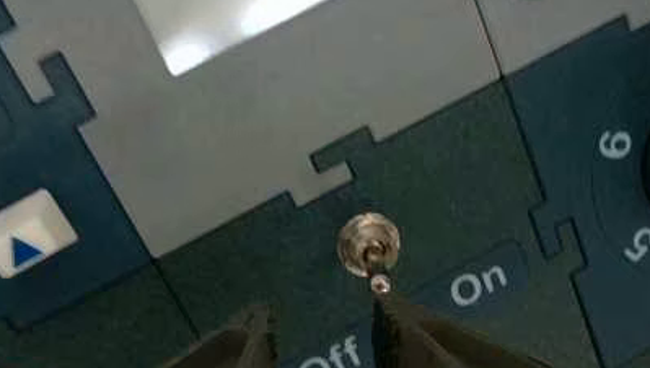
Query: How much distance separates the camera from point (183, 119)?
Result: 16.5 centimeters
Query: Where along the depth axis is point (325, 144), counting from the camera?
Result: 17.5 centimeters
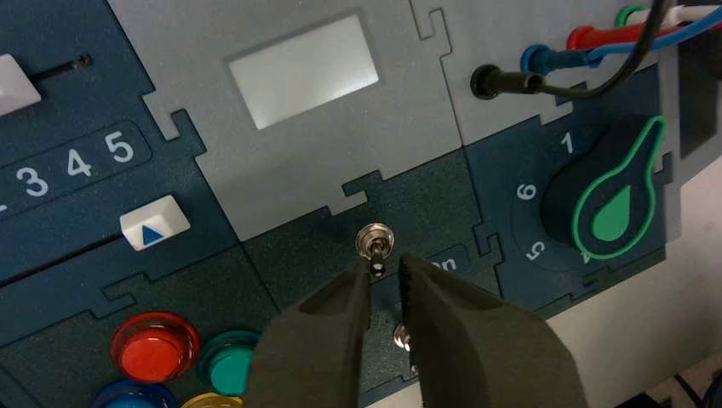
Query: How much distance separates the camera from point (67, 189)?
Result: 12.6 centimeters
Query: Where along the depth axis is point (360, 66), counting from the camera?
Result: 13.6 centimeters
